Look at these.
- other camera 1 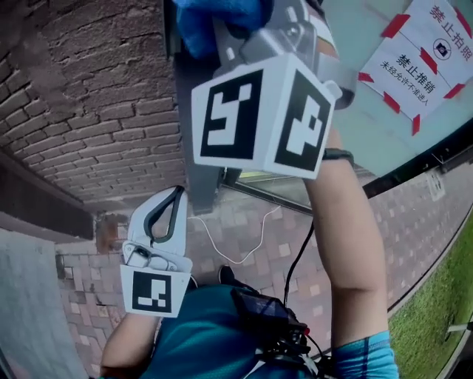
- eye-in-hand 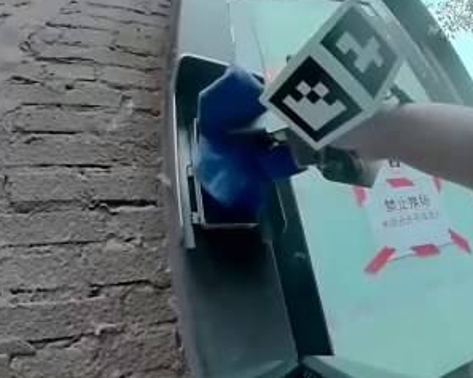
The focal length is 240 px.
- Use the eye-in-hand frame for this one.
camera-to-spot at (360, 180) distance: 23.9 cm
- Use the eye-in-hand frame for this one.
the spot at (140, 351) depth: 30.3 cm
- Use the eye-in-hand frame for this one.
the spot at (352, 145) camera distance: 21.1 cm
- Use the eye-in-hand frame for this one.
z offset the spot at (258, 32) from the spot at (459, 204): 35.7 cm
